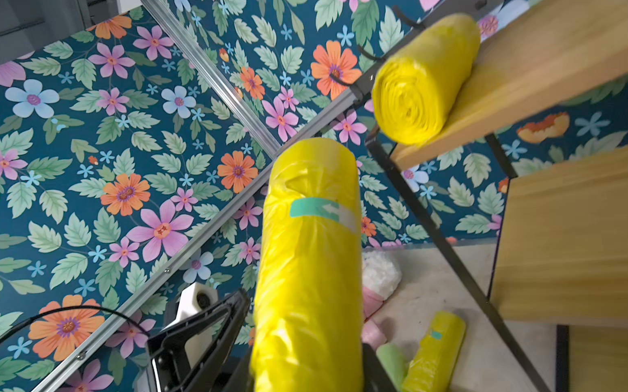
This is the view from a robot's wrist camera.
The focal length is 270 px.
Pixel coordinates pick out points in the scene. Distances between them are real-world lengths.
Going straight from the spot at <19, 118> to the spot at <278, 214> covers 81.9 centimeters.
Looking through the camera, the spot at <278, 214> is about 10.3 centimeters away.
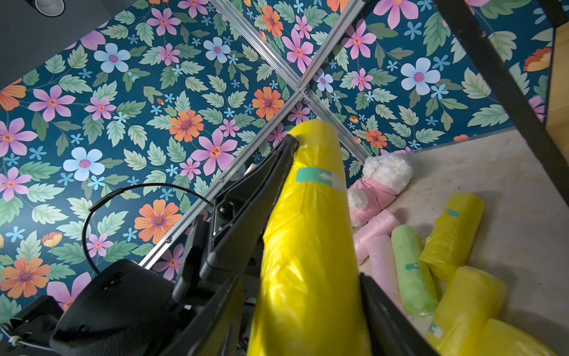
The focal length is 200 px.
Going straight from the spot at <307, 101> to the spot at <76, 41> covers 72.3 centimeters.
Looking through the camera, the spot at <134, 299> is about 14.0 centimeters away.
